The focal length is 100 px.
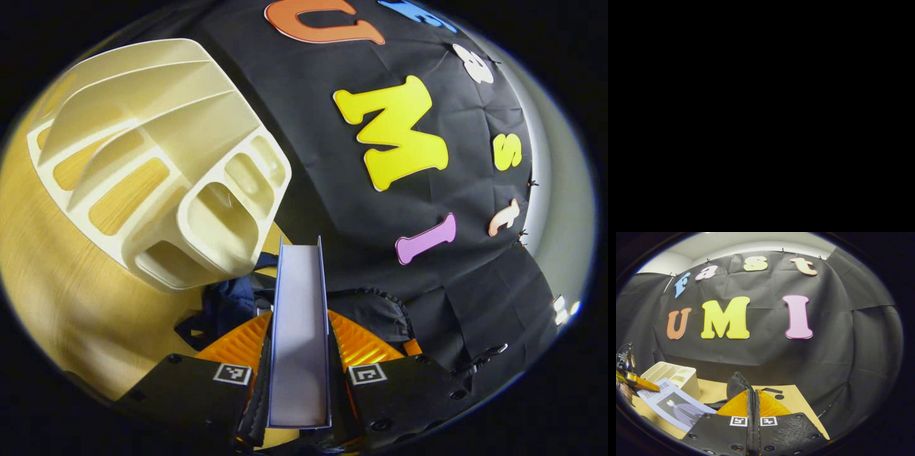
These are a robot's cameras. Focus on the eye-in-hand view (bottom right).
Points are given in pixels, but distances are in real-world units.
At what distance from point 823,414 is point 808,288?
1.114m

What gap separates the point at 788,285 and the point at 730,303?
39.3 centimetres

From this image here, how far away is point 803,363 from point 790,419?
1.883 feet

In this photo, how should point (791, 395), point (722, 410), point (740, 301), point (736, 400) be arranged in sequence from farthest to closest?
point (740, 301) → point (791, 395) → point (736, 400) → point (722, 410)

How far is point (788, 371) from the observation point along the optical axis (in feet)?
1.987

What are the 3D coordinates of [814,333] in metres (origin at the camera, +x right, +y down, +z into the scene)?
(0.287, -0.078, 0.548)

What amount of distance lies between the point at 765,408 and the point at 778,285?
27.76 inches

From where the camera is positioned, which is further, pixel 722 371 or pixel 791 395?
pixel 722 371

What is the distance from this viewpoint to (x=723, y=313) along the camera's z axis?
0.590 m

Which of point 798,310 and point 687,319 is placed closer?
point 798,310

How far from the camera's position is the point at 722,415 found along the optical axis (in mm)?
59

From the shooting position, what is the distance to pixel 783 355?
57.2 centimetres

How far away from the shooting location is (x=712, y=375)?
62.0 centimetres

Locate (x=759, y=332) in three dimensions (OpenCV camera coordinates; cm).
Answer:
(-3.0, -7.7, 56.9)

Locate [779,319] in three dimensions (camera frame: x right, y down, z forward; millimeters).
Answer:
(81, -158, 551)

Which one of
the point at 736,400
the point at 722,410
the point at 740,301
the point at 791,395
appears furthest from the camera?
the point at 740,301

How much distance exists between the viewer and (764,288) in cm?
57.3

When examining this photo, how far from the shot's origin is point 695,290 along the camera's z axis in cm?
60.0

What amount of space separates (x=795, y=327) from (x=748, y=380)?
0.465 m

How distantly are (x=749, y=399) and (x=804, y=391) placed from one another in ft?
2.171

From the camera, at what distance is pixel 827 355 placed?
0.560m

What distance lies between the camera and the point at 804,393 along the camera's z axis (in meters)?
0.606

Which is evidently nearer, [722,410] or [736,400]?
[722,410]
